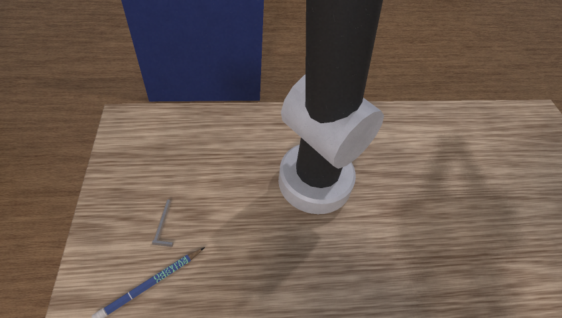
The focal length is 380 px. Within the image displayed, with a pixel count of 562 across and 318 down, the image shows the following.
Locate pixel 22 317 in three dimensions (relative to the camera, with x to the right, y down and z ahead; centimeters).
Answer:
(-77.6, 47.4, 112.6)

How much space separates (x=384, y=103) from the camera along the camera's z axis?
26.40 inches

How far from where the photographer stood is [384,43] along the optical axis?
2144 mm

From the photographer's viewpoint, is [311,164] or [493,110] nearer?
[311,164]

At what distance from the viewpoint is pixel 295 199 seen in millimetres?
504

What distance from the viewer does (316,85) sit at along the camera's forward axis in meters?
0.365

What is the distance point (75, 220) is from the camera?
0.488 meters

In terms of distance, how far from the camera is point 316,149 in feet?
1.417

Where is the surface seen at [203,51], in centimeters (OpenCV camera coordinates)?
(-31.7, -43.9, 152.9)

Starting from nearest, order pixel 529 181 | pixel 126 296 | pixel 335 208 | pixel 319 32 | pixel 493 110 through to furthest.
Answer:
1. pixel 319 32
2. pixel 126 296
3. pixel 335 208
4. pixel 529 181
5. pixel 493 110

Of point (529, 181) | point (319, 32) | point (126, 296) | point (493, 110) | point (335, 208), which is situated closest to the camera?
point (319, 32)

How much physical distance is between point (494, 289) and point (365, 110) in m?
0.289

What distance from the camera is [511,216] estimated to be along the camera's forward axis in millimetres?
541

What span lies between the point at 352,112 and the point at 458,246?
0.849ft

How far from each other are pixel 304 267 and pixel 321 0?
317 millimetres

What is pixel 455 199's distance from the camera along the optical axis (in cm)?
55.3

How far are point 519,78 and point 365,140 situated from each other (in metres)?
2.033

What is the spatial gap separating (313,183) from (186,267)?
0.192m

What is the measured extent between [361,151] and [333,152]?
0.066 m

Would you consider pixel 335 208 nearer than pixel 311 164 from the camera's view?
No

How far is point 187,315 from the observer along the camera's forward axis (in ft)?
1.398

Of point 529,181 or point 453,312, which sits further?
point 529,181

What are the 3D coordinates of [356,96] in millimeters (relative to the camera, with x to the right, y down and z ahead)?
(76, -63, 376)
